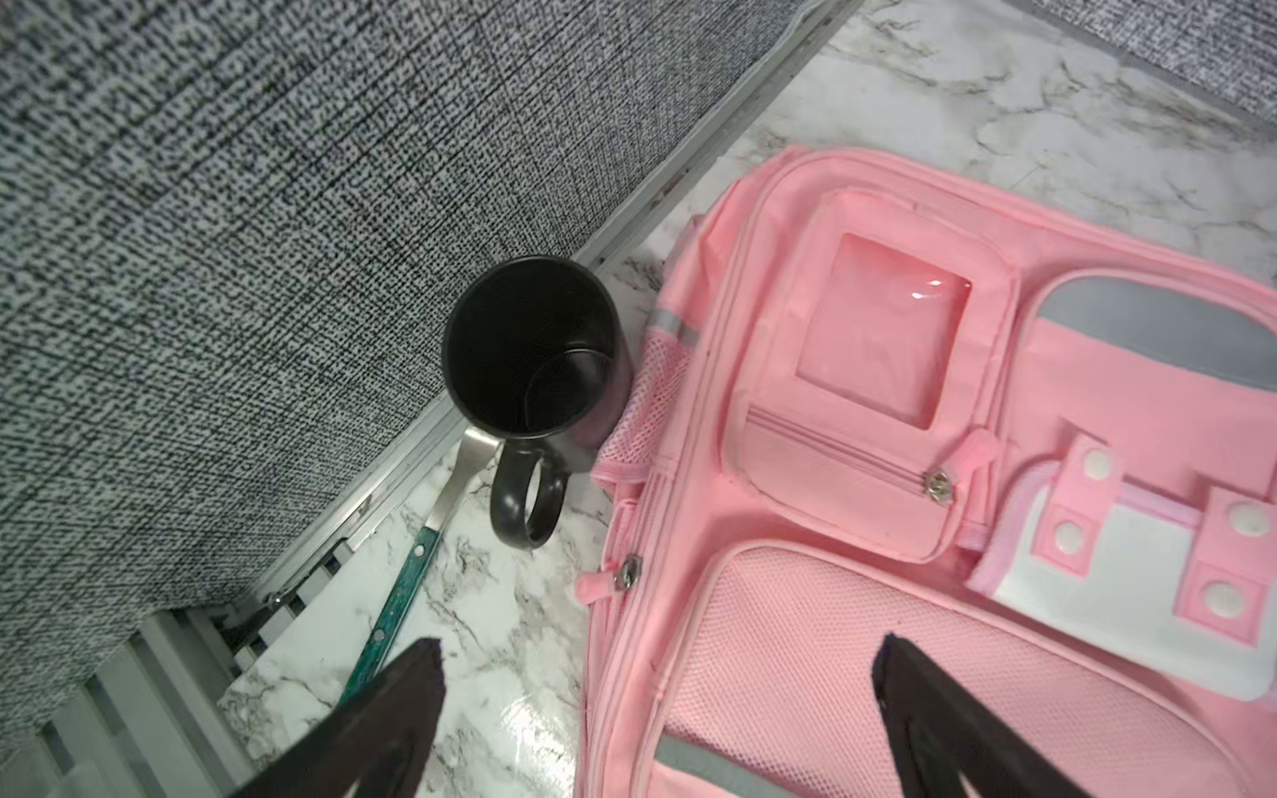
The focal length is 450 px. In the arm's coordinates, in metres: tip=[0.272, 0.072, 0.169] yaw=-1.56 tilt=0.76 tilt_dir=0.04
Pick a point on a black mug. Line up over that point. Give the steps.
Black mug: pixel (531, 352)
Going straight down, the gripper lands at: (652, 604)
Offset right in the picture ≈ -0.069 m
Offset up in the picture ≈ 0.120 m
Picture right, in the arm's axes = (cos(yaw), sin(yaw)) = (cos(-1.56), sin(-1.56)) = (0.011, -1.000)
Picture up, in the arm's axes = (-sin(yaw), cos(yaw)) = (1.000, 0.011)
Move = offset right · picture right + offset up · picture up = -0.069 · (0.011, -1.000) + 0.120 · (1.000, 0.011) = (0.119, 0.070) m
Target = tip + move = (0.272, 0.072) + (0.119, 0.070) = (0.391, 0.142) m
Distance to move = √(0.119² + 0.070²) = 0.138 m
Lined up before the move (within 0.02 m)? 0.138 ≥ 0.02, so no
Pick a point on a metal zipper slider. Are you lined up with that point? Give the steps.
Metal zipper slider: pixel (624, 573)
Going straight down, the gripper lands at: (652, 604)
Offset right in the picture ≈ -0.012 m
Offset up in the picture ≈ 0.010 m
Picture right, in the arm's axes = (cos(yaw), sin(yaw)) = (cos(-1.56), sin(-1.56)) = (0.011, -1.000)
Picture up, in the arm's axes = (-sin(yaw), cos(yaw)) = (1.000, 0.011)
Move = offset right · picture right + offset up · picture up = -0.012 · (0.011, -1.000) + 0.010 · (1.000, 0.011) = (0.010, 0.012) m
Target = tip + move = (0.272, 0.072) + (0.010, 0.012) = (0.282, 0.084) m
Distance to move = √(0.010² + 0.012²) = 0.016 m
Lined up (within 0.02 m)? 0.016 < 0.02, so yes
